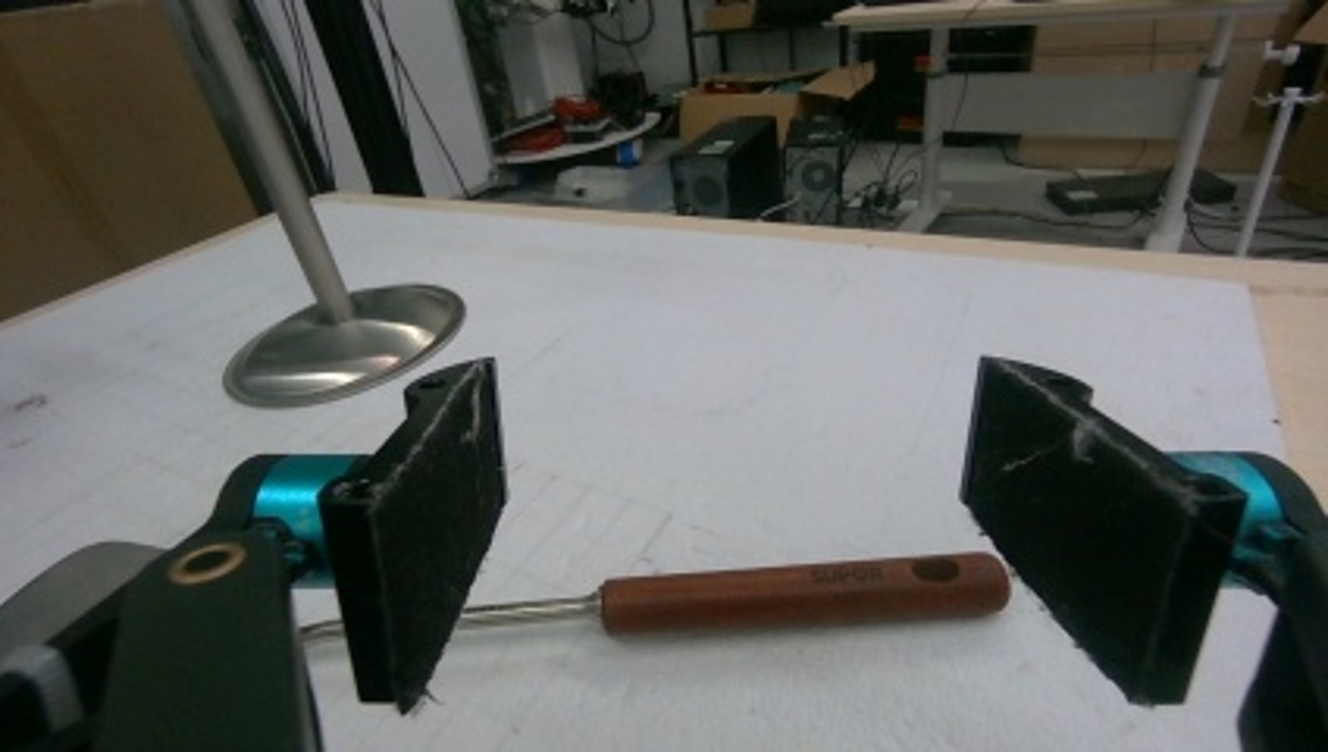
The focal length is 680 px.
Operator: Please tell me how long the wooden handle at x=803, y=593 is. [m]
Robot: It's 0.12m long.
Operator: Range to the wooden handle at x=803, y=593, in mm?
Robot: The wooden handle at x=803, y=593 sits about 205mm away.
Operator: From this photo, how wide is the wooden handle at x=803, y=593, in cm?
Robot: Best guess: 2cm.
